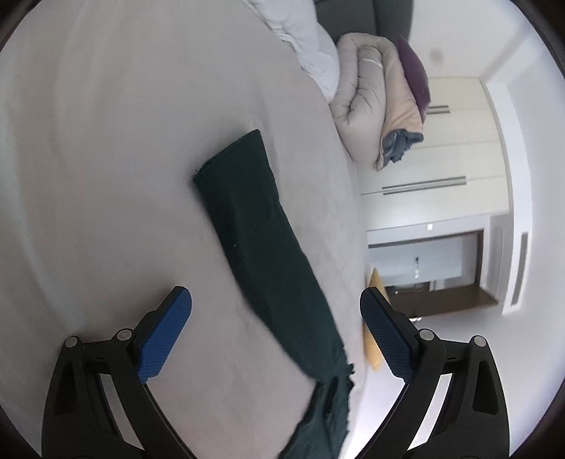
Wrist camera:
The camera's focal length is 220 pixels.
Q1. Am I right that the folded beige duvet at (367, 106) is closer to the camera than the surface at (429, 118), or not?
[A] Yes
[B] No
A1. [A] Yes

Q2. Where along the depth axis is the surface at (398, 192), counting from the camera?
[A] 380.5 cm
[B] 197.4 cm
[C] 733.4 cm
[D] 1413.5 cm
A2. [B] 197.4 cm

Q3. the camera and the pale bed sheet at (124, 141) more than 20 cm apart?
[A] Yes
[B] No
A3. [B] No

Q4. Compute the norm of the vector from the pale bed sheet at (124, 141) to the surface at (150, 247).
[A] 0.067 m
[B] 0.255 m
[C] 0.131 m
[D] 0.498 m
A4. [A] 0.067 m

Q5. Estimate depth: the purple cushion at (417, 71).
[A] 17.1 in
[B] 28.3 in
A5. [B] 28.3 in

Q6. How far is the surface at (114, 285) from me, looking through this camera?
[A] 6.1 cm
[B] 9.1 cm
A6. [B] 9.1 cm

